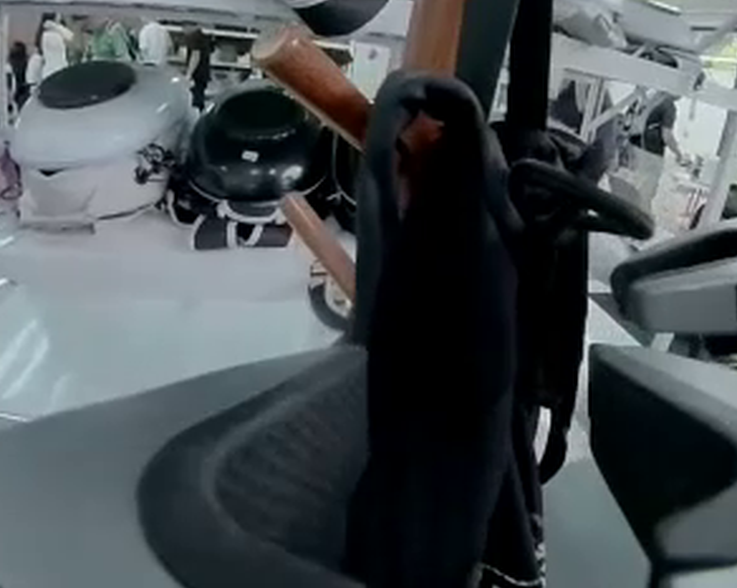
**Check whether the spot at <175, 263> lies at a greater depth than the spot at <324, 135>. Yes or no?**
No.

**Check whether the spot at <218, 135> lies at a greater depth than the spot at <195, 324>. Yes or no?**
Yes.

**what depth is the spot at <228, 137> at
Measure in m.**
Roughly 0.708 metres.

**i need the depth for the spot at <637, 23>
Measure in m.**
Roughly 0.586 metres.

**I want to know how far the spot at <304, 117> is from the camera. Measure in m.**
Roughly 0.761 metres.

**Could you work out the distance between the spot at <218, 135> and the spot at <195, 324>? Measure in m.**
Roughly 0.360 metres.

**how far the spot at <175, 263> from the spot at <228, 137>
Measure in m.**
Roughly 0.249 metres.

